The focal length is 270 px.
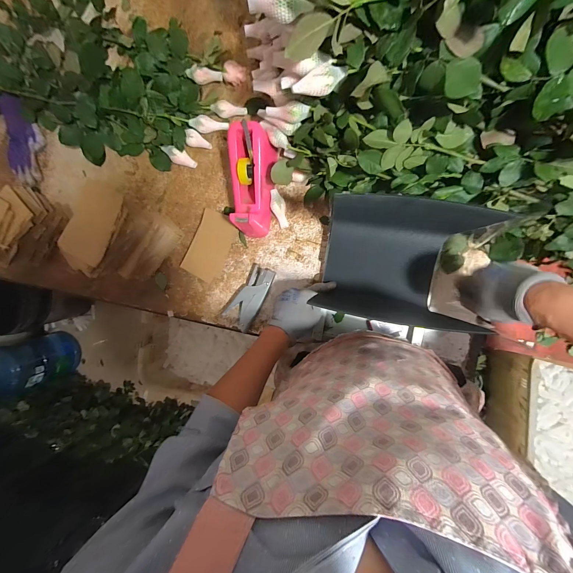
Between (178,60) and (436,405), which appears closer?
(436,405)

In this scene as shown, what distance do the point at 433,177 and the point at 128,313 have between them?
1790 mm

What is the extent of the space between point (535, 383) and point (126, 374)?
208.3 cm

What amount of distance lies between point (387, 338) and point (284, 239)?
0.30 m

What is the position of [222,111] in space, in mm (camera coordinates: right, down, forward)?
(-136, -370, 576)

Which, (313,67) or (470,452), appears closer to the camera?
(470,452)

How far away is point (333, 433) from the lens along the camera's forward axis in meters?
0.23

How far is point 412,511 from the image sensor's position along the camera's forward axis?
163mm

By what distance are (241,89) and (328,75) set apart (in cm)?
30.1

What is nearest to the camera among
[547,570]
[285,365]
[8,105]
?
[547,570]

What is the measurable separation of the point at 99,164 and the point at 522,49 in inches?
30.93

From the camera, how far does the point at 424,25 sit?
0.33 metres

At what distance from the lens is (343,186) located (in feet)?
1.74

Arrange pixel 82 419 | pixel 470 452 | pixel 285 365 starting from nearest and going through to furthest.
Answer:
pixel 470 452
pixel 285 365
pixel 82 419

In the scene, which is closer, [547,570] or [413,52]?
[547,570]

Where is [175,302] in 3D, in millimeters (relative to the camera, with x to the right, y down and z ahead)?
(-264, 39, 645)

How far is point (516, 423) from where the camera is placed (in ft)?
3.51

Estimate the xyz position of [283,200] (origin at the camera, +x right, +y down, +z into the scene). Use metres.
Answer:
(-0.007, -0.182, 0.577)

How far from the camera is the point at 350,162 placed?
46.7 cm

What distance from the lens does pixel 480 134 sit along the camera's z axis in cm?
42.0

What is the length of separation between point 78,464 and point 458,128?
5.888ft

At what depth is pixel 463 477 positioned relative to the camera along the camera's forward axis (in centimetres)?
18.5

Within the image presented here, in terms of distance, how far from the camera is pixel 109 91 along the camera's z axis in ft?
1.98
